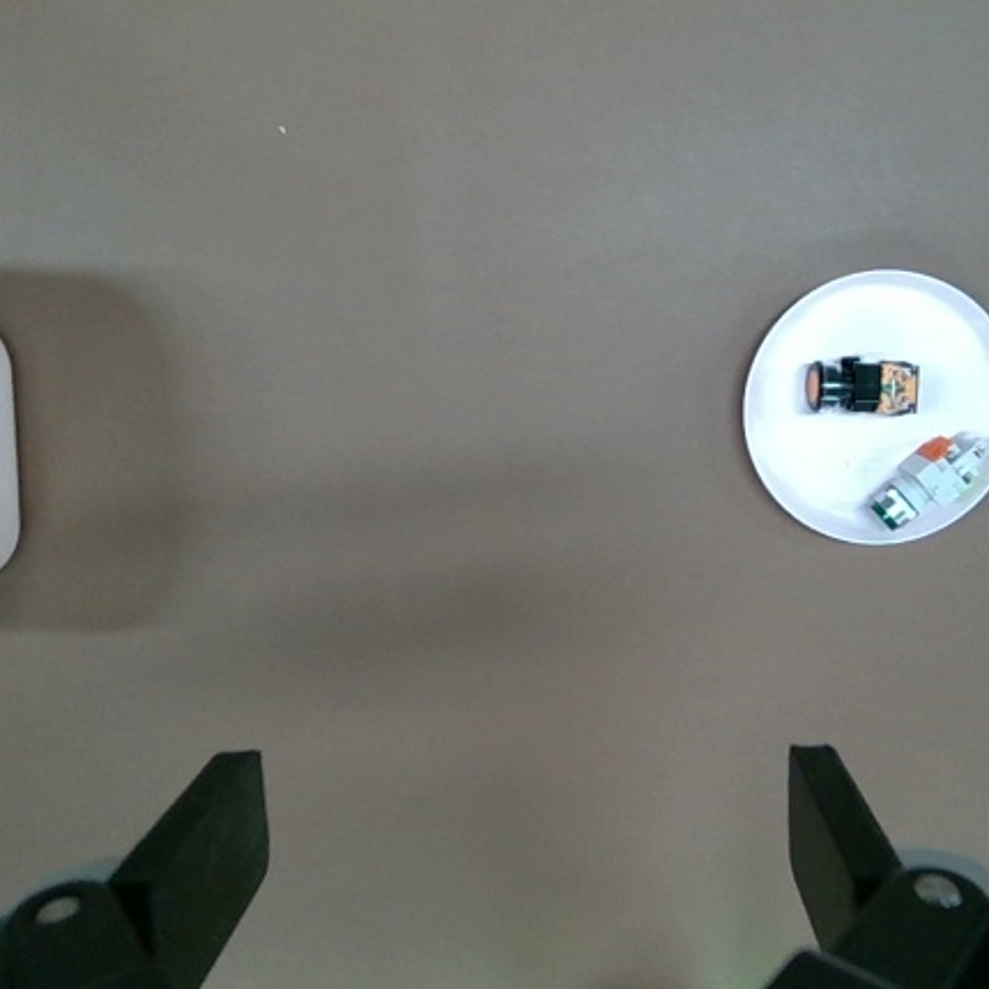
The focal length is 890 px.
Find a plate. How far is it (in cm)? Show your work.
Location: (822, 461)
Edge pixels: (882, 270), (882, 543)
Size in the image = 543 - 270 = 273 px
True size: about 18.5 cm
Distance from the camera = focal length * true size / size in the image = 890 * 18.5 / 273 = 60.3 cm
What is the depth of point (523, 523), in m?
0.628
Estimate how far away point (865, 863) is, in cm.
11.4
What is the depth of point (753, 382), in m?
0.598
